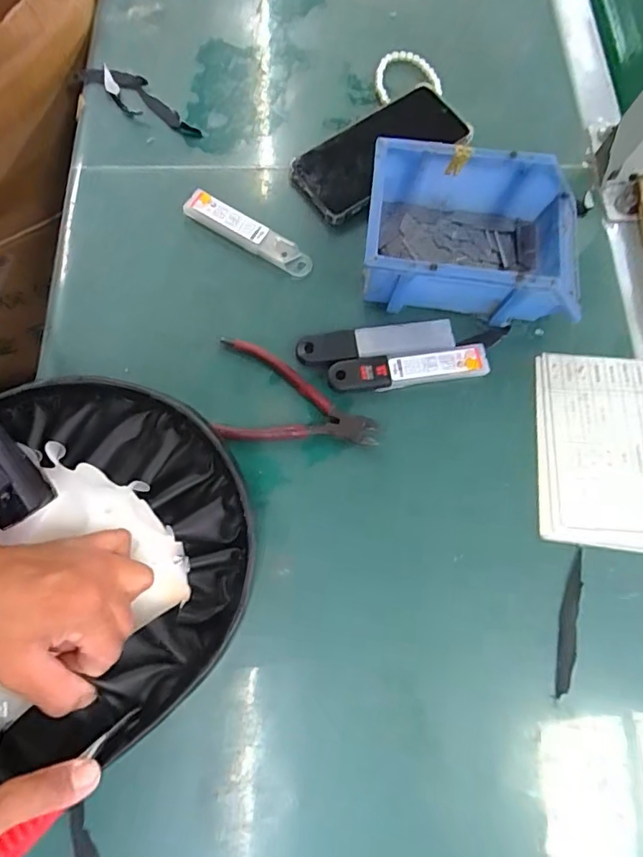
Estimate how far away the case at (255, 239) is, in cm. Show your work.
Opposite edges: (187, 200), (311, 270)
Physical size parallel to the image plane ≈ 12.6 cm
Apparent size = √((311 - 187)² + (270 - 200)²) = 142 px
Focal length ≈ 540 px
Depth = focal length · physical size / apparent size = 540 · 12.6 / 142 = 47.9 cm
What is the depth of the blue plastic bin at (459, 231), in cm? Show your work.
Opposite edges: (366, 231), (575, 231)
Physical size parallel to the image plane ≈ 16.9 cm
Apparent size = 575 - 366 = 209 px
Depth = focal length · physical size / apparent size = 540 · 16.9 / 209 = 43.7 cm
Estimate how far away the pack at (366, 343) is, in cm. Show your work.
Opposite edges: (295, 354), (452, 331)
Physical size parallel to the image plane ≈ 13.0 cm
Apparent size = √((452 - 295)² + (354 - 331)²) = 159 px
Depth = focal length · physical size / apparent size = 540 · 13.0 / 159 = 44.2 cm
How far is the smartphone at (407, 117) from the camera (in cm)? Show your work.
Opposite edges: (306, 200), (450, 107)
Physical size parallel to the image plane ≈ 15.8 cm
Apparent size = √((450 - 306)² + (200 - 107)²) = 171 px
Depth = focal length · physical size / apparent size = 540 · 15.8 / 171 = 49.9 cm
